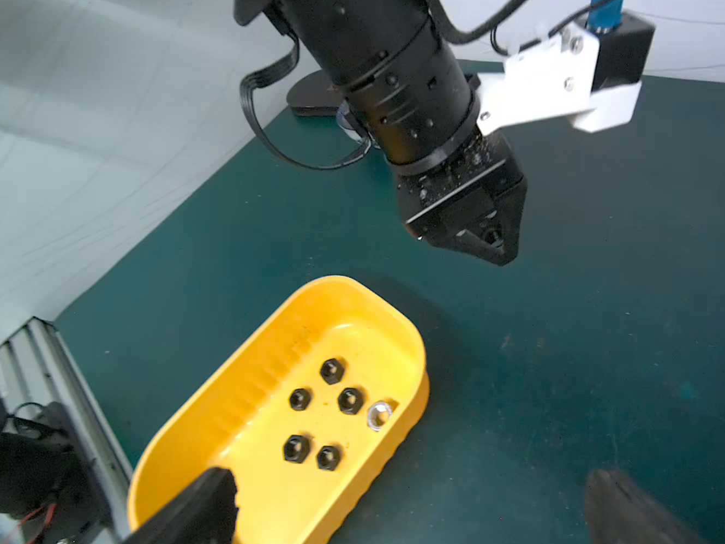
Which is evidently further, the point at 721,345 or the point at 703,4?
the point at 703,4

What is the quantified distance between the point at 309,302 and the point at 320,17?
10.19 inches

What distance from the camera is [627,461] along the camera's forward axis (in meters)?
0.248

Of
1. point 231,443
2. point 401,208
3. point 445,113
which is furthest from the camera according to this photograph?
point 231,443

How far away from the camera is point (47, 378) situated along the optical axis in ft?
1.705

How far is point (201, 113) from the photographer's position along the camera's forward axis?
26.59 inches

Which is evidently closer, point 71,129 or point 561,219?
point 561,219

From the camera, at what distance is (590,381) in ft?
0.946

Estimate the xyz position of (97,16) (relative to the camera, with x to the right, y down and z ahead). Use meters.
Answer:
(-0.358, -0.323, 0.550)

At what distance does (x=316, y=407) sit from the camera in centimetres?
36.1

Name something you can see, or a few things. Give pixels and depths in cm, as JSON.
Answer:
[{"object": "yellow storage box", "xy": [266, 506], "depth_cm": 32.0}]

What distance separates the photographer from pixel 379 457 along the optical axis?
28.1 centimetres

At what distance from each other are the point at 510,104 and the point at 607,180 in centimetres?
29.8

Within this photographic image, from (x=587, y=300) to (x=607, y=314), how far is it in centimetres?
2.1

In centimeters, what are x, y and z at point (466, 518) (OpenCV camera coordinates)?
(7.9, 17.3, 26.5)

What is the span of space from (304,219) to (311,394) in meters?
0.256

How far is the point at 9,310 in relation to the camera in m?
0.603

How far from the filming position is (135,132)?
62.4cm
